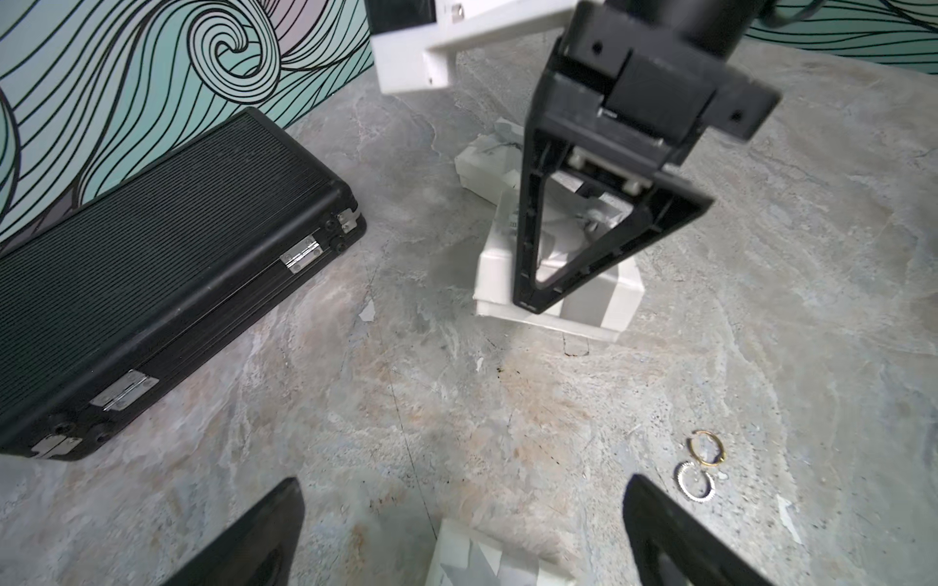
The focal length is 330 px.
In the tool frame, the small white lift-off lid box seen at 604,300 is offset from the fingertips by 2.5 inches right, 0.8 inches up and 2.7 inches forward.
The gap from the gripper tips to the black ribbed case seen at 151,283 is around 12.3 inches.
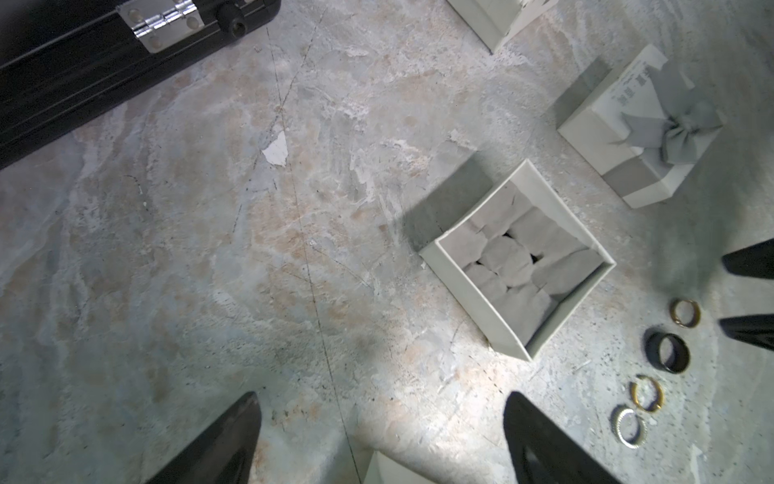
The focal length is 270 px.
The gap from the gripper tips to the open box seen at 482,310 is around 2.9 inches.
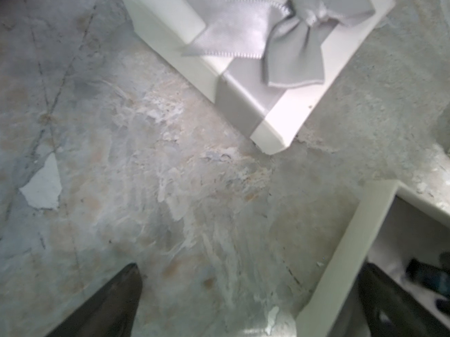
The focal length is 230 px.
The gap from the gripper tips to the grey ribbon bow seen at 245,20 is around 3.5 inches.
